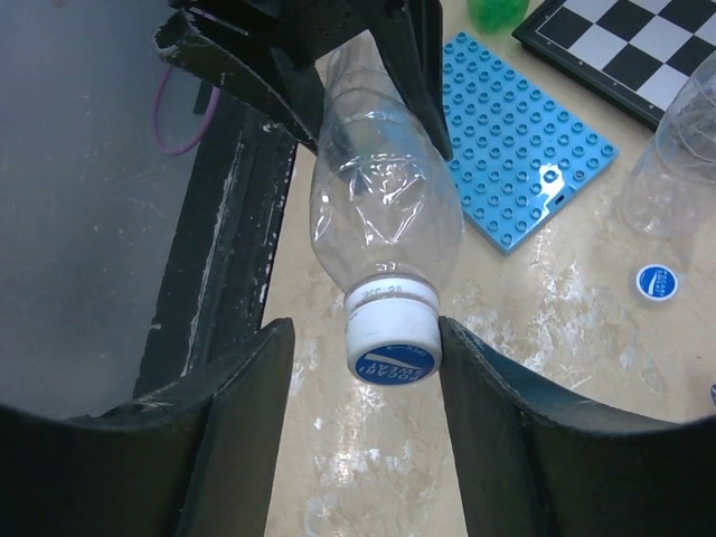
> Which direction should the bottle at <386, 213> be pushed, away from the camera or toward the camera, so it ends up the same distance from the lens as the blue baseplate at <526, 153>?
Away from the camera.
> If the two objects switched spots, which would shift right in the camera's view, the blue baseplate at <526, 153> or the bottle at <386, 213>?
The bottle.
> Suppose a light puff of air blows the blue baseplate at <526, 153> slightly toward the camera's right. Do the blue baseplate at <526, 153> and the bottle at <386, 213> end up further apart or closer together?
Further apart.
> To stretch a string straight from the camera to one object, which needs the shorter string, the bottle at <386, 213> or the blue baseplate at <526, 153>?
The bottle.
